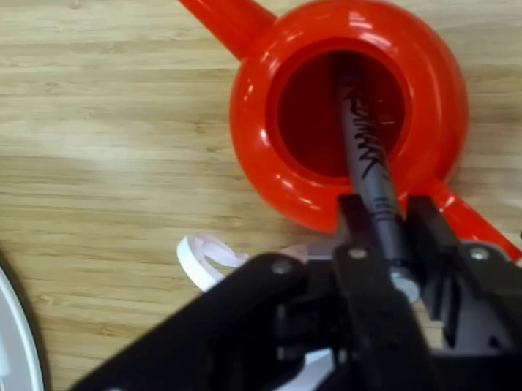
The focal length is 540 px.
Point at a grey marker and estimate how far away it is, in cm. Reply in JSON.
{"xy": [372, 184], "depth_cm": 17.2}
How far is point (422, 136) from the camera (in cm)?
19.3
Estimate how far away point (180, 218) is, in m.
0.314
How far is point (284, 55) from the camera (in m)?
0.199
